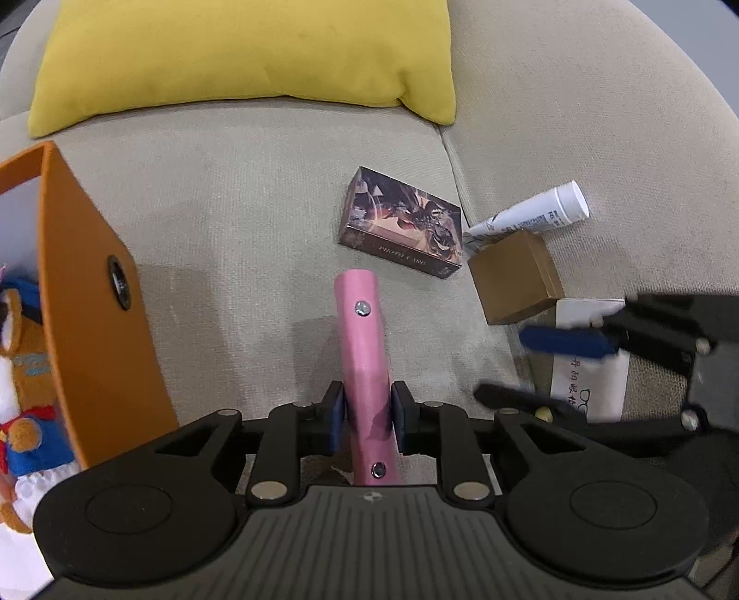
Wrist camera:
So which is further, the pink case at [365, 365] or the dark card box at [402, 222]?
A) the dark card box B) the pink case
A) the dark card box
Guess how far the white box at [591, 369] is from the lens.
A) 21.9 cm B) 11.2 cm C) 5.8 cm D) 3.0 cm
A) 21.9 cm
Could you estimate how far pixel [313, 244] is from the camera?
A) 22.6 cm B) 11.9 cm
A) 22.6 cm
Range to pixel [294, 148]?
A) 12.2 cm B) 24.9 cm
B) 24.9 cm
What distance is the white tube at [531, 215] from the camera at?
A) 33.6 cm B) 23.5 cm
B) 23.5 cm
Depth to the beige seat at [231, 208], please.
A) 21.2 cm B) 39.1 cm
A) 21.2 cm
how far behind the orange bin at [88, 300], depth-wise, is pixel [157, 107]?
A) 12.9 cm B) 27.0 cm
A) 12.9 cm
